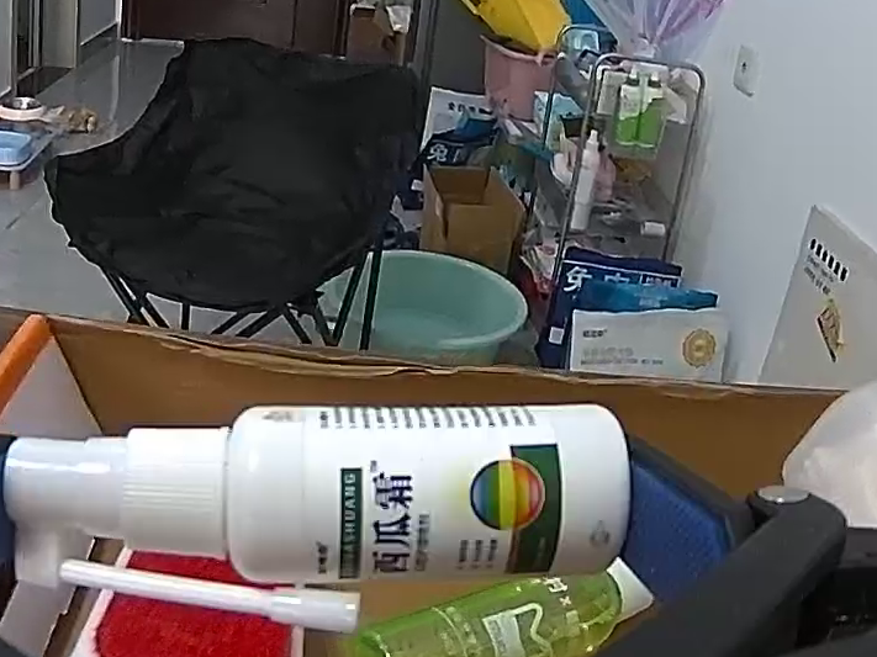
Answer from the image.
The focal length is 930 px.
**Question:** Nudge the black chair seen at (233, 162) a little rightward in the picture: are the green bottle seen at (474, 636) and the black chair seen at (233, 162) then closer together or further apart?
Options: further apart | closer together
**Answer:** closer together

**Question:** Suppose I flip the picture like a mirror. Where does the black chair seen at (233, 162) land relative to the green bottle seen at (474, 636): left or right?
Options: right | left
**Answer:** right

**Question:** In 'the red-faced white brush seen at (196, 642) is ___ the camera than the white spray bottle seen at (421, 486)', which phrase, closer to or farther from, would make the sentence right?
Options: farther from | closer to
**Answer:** farther from

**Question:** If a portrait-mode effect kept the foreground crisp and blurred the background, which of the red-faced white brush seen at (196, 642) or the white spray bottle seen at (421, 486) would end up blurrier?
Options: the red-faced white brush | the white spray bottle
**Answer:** the red-faced white brush

